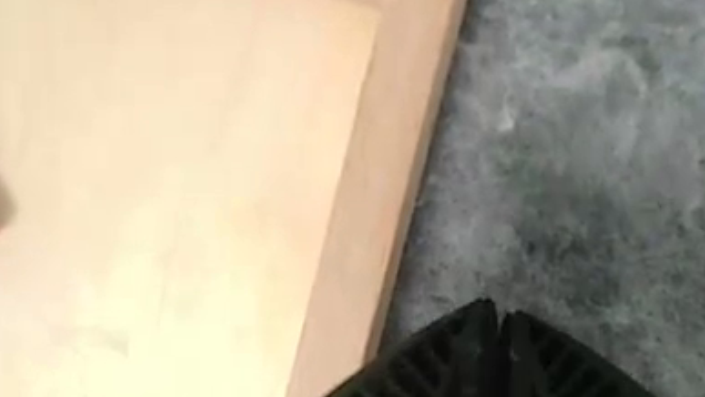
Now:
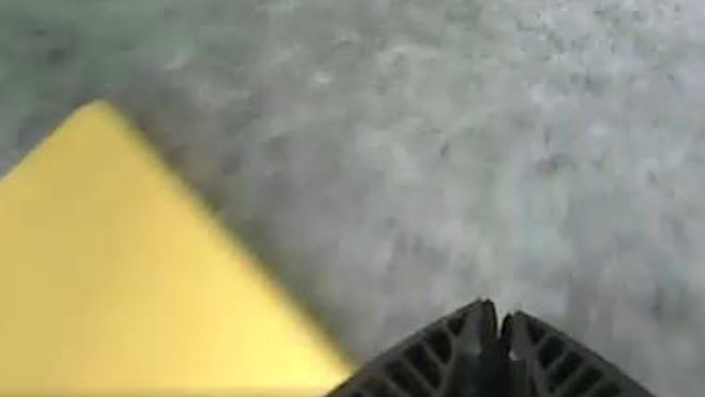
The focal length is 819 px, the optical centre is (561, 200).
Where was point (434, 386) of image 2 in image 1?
on the gripper
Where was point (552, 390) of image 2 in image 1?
on the gripper
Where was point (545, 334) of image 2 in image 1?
on the gripper
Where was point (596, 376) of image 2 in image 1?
on the gripper
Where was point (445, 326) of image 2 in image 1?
on the gripper
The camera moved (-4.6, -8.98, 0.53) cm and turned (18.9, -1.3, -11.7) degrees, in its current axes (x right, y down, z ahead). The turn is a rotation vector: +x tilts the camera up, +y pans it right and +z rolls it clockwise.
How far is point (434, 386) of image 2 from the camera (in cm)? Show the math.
Match in image 1: it moves with the camera, so can't triangulate
Depth by eye ≈ 10.9 cm
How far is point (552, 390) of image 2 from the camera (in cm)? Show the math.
Match in image 1: it moves with the camera, so can't triangulate
Depth by eye ≈ 10.7 cm
